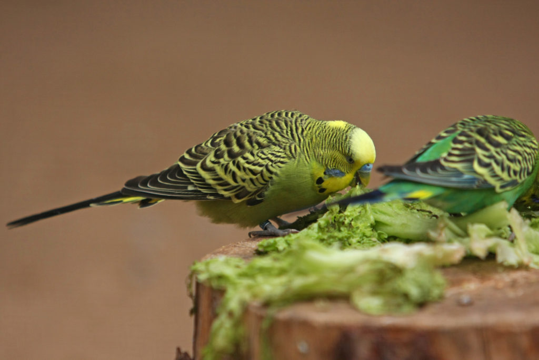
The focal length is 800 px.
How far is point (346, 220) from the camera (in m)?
0.340
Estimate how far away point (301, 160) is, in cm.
36.9
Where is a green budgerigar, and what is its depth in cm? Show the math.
Pixel: (252, 170)
Opposite edges: (7, 224), (374, 148)
Apparent span = √((374 - 7)² + (224 - 148)²) = 375 px
Real span ≈ 17.5 cm
Distance from the camera = focal length × real span / apparent span = 800 × 17.5 / 375 = 37.3 cm
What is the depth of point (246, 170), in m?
0.369
